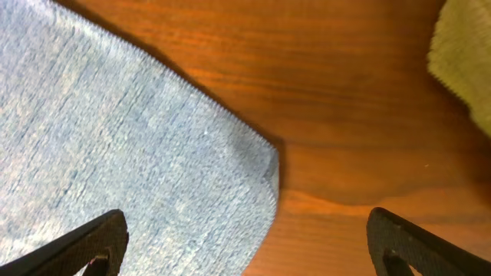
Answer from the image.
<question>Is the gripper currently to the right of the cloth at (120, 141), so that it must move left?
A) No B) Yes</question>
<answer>B</answer>
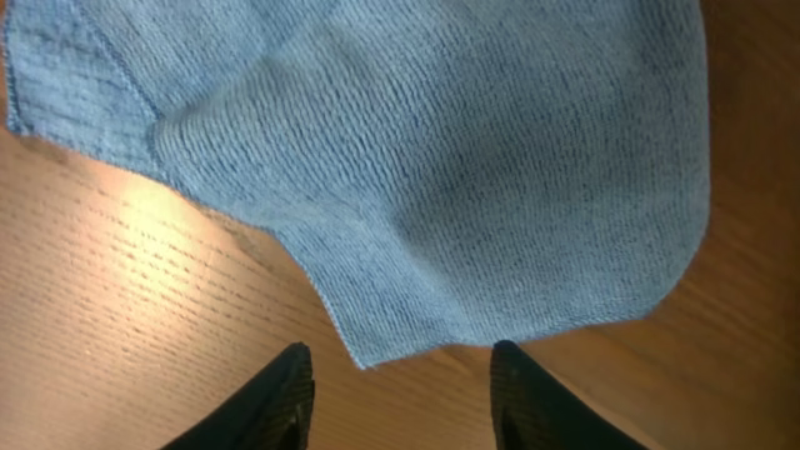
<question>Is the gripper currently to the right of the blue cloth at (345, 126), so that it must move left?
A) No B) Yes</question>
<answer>B</answer>
